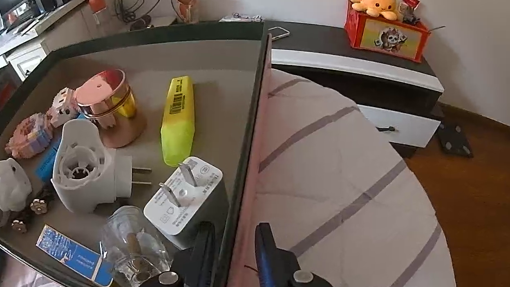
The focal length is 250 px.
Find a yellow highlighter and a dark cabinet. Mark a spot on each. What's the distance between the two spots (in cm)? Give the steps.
Yellow highlighter: at (180, 116), depth ≈ 18.9 cm
Dark cabinet: at (360, 54), depth ≈ 79.4 cm
Gap across the image ≈ 64.6 cm
Depth gap = 79.4 - 18.9 = 60.5 cm
Distance = √(gap across the image² + depth gap²) = √(64.6² + 60.5²) = 88.5 cm
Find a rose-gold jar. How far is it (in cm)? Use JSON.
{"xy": [108, 100], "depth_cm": 16.1}
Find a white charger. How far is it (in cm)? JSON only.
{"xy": [186, 203], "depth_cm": 11.2}
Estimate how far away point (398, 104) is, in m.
0.798
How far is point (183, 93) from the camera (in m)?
0.209
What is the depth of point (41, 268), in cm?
9.4
